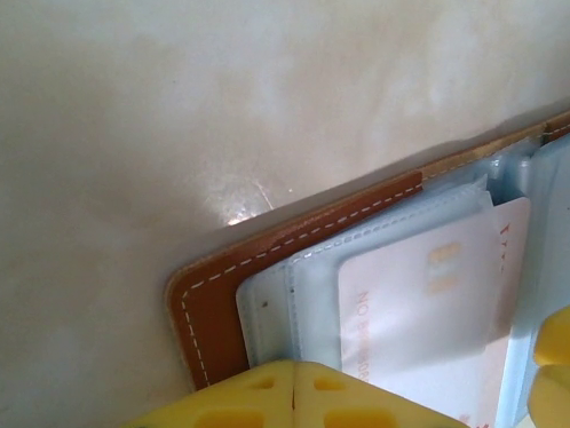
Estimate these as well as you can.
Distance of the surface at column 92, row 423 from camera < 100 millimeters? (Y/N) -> Y.
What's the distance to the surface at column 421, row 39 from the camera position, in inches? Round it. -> Its depth is about 3 inches.
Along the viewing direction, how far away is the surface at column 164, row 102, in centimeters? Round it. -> About 6 centimeters.
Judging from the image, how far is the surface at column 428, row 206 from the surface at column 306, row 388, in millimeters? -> Roughly 43 millimeters.
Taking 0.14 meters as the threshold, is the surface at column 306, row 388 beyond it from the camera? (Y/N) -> N.
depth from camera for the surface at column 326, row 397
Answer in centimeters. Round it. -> I'd say 7 centimeters.
